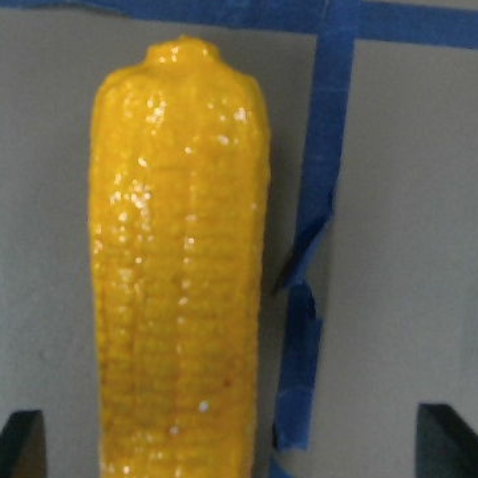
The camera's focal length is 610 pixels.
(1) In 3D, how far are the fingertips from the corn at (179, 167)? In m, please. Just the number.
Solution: 0.075
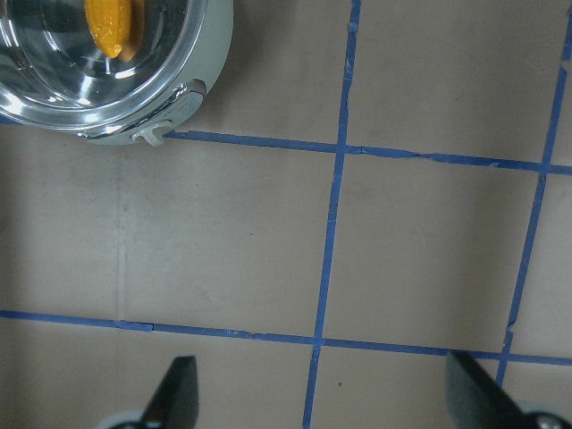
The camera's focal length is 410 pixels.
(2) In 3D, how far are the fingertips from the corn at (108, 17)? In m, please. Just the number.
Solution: 0.366
